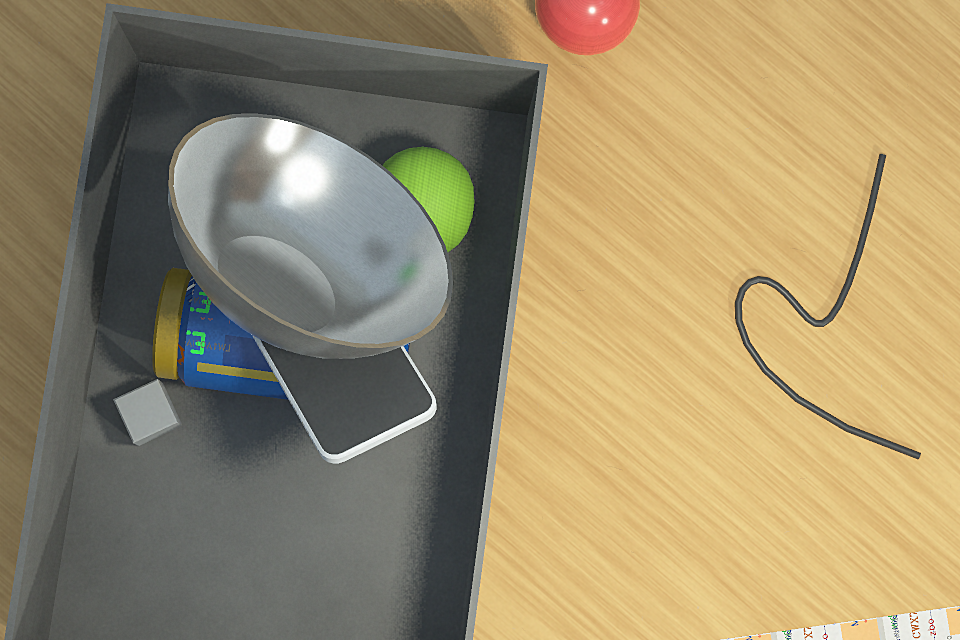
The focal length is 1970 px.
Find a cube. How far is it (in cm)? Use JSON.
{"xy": [147, 412], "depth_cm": 120.9}
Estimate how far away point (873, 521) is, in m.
1.250
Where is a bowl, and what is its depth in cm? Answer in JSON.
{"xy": [305, 238], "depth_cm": 117.6}
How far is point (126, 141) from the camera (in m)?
1.257
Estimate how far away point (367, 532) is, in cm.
123.4
